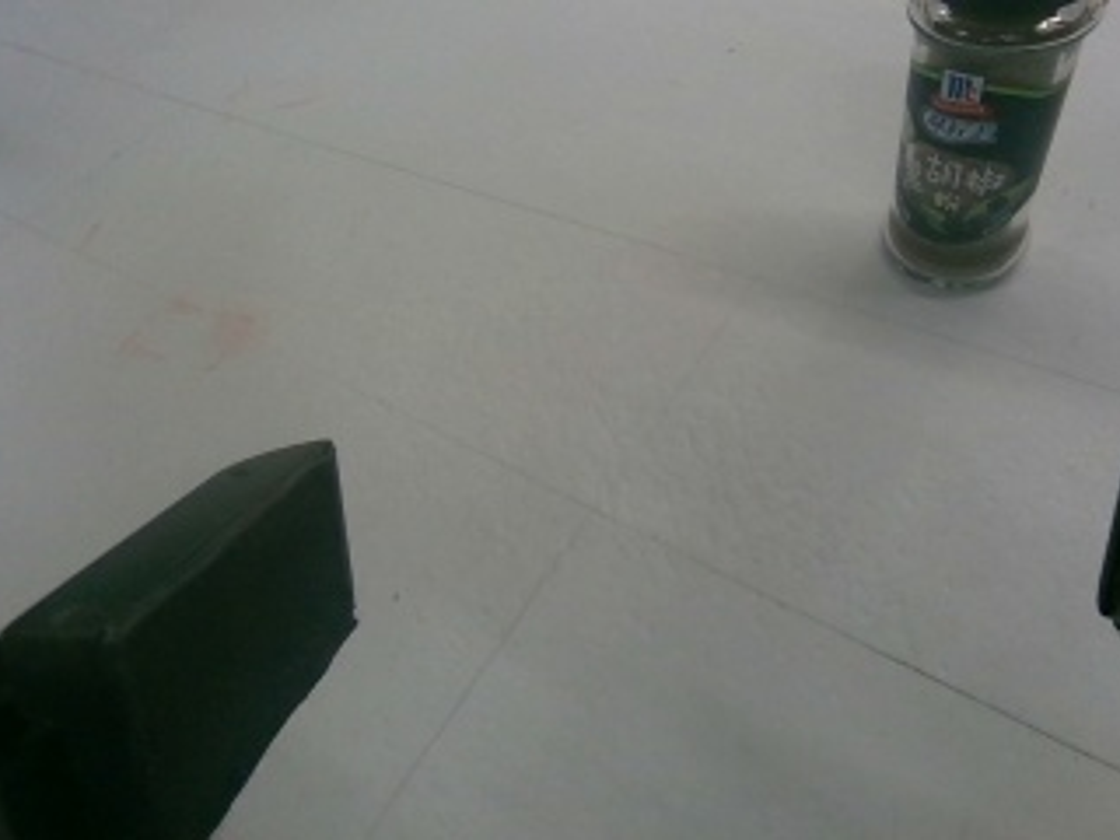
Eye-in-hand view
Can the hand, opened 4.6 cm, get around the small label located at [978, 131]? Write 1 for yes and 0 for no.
1
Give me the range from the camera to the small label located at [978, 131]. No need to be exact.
18 cm.
